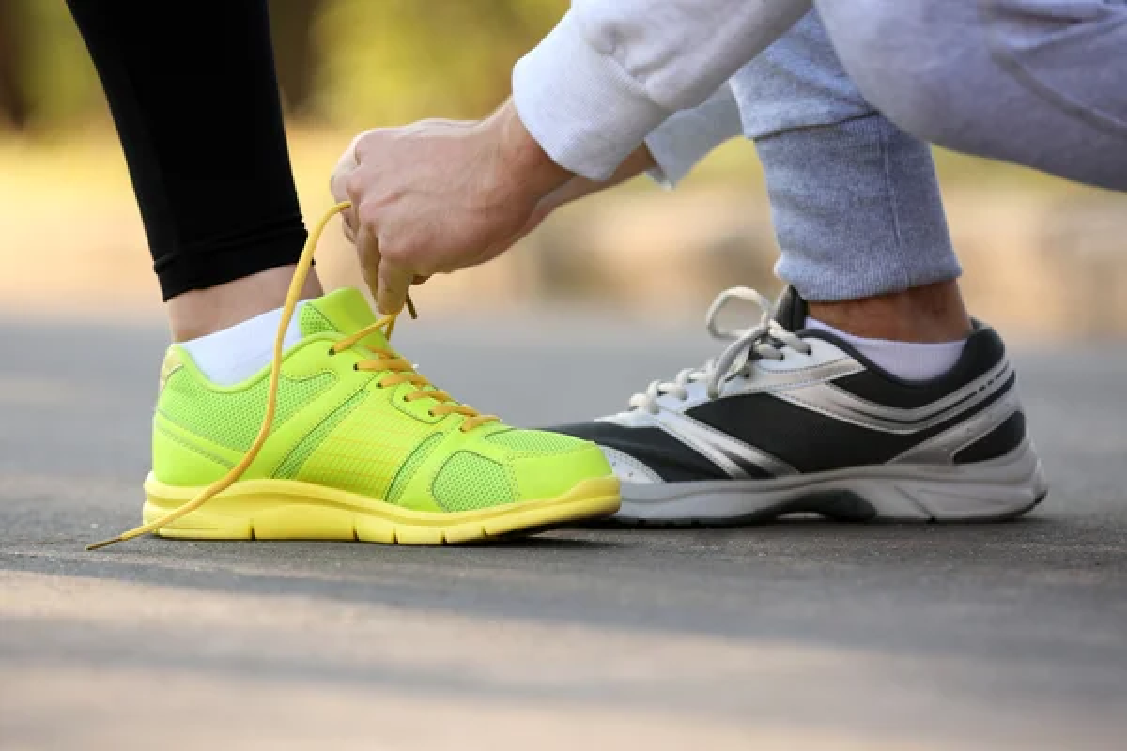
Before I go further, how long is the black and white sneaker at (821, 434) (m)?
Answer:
0.28 m
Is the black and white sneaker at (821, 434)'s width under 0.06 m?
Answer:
Nope
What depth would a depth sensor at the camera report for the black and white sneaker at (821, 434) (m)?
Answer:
1.77 m
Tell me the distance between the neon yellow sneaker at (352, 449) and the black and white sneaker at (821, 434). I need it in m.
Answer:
0.29 m
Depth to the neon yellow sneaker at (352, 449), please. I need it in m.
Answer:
1.65 m
